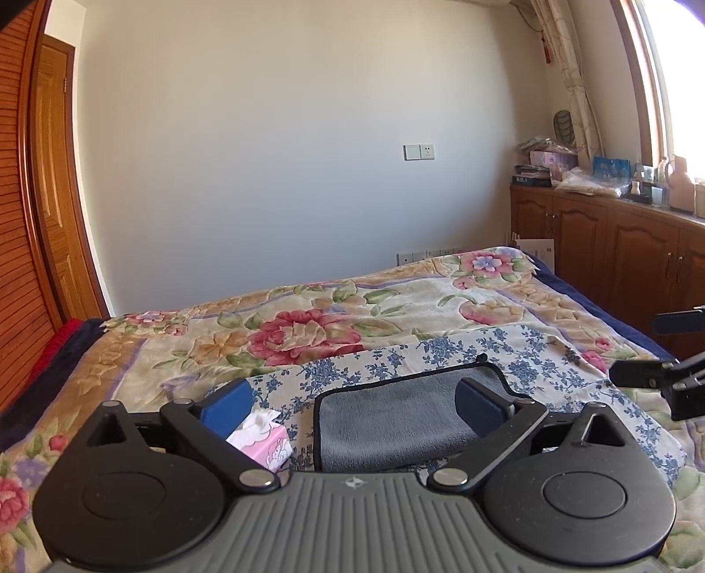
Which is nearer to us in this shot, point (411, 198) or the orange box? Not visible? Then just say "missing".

missing

What distance is the towel from the camera at? Not visible? Then just say "missing".

0.42 m

